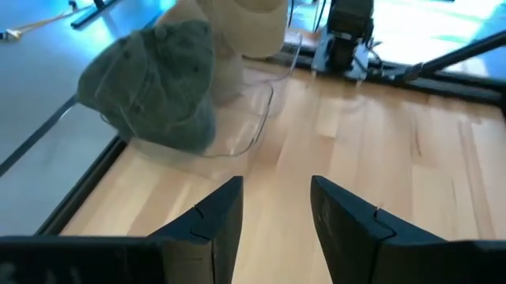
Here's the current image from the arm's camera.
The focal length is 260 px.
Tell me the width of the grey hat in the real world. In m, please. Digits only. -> 0.189
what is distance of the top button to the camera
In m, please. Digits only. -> 0.354
